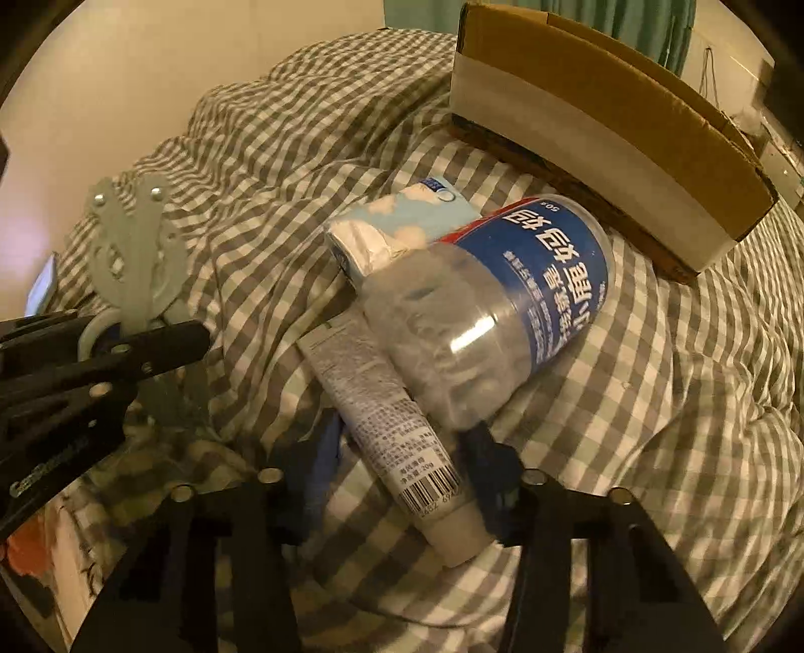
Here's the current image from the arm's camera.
Does moving the blue-red label at (553, 259) rightward, as the camera sees it, eat into the gap between it and the blue tissue pack at (402, 226)?
Options: yes | no
no
Were both items moved onto the same ray from the camera without changing their distances, which would be the occluded one, the blue tissue pack at (402, 226) or the blue-red label at (553, 259)?
Options: the blue-red label | the blue tissue pack
the blue tissue pack
In the picture, if the white tube at (387, 402) slid a little to the right, would the sideways gap between the white tube at (387, 402) and the blue-red label at (553, 259) widen?
Options: no | yes
no
